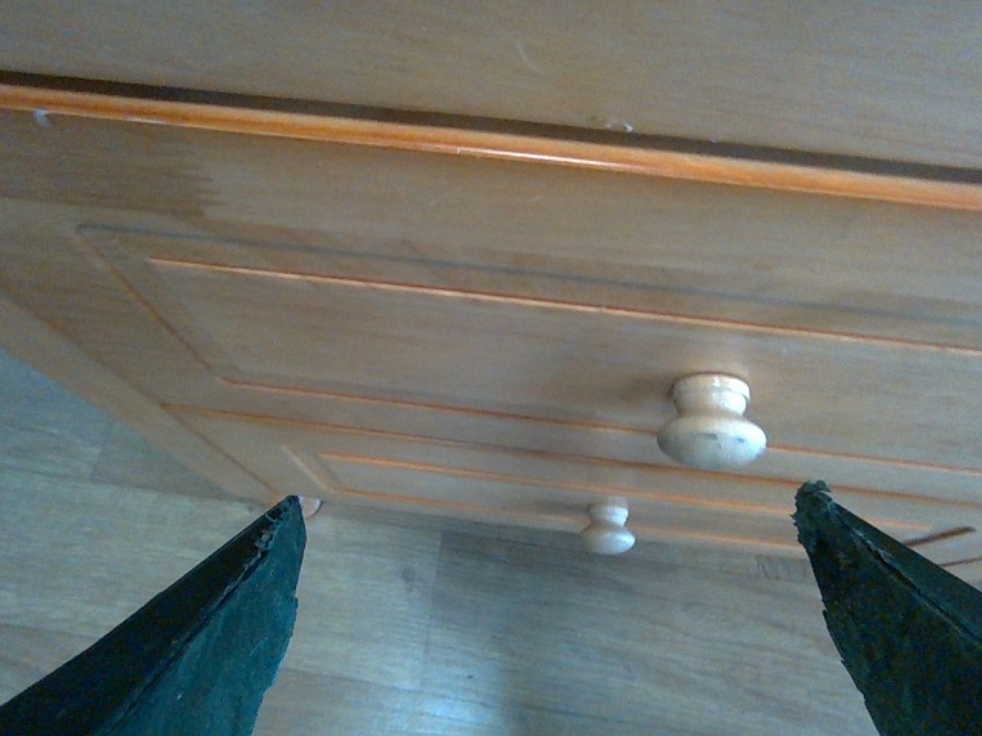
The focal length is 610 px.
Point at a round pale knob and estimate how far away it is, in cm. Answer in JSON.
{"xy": [711, 436], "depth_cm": 13.5}
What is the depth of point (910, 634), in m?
0.076
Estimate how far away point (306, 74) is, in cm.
7.9
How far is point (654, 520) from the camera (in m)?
0.304
